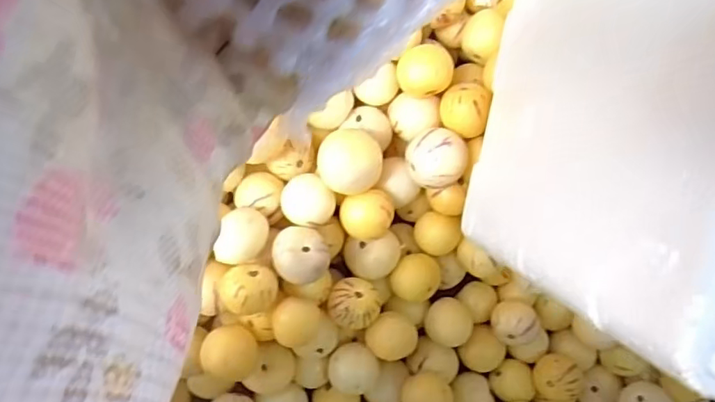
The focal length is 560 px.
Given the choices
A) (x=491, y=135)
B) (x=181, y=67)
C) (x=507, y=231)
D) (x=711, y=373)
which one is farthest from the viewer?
(x=491, y=135)

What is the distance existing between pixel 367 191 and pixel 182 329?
409mm

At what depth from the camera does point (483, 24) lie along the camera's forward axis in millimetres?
502

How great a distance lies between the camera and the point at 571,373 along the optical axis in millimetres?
528

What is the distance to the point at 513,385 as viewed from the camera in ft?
1.840

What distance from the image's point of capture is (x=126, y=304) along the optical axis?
0.208ft

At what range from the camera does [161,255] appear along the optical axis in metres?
0.073

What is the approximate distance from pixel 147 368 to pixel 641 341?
0.638 feet

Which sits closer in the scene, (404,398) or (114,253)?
(114,253)

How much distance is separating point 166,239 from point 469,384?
0.537m

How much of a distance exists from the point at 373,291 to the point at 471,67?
231 mm

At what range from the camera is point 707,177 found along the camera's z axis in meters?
0.189

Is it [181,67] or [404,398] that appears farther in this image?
[404,398]

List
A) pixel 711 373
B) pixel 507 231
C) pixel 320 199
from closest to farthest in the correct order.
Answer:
pixel 711 373
pixel 507 231
pixel 320 199

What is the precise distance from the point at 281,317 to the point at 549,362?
0.272m

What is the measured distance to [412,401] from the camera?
522 mm

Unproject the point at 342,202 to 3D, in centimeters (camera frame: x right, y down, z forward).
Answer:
(-1.3, 0.2, 49.8)

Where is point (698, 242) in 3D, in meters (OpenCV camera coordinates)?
(0.115, 0.014, 0.186)

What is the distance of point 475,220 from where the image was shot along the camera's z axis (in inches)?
16.86

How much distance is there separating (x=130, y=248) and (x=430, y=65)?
43.6 centimetres

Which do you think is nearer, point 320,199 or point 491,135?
point 491,135

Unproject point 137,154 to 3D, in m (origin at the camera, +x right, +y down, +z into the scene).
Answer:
(-0.029, -0.006, 0.074)

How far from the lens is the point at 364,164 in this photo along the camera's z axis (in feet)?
1.516
